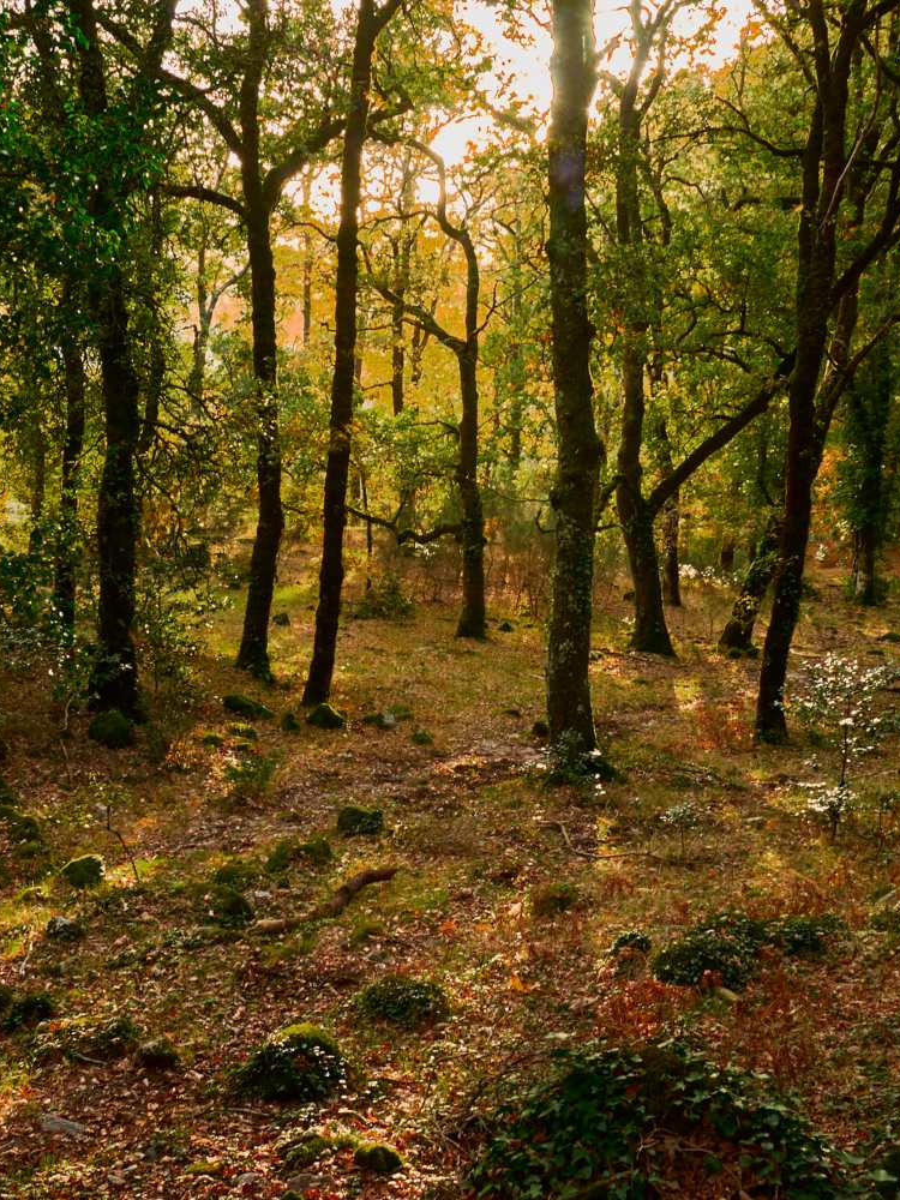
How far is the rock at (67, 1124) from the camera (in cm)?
691.4
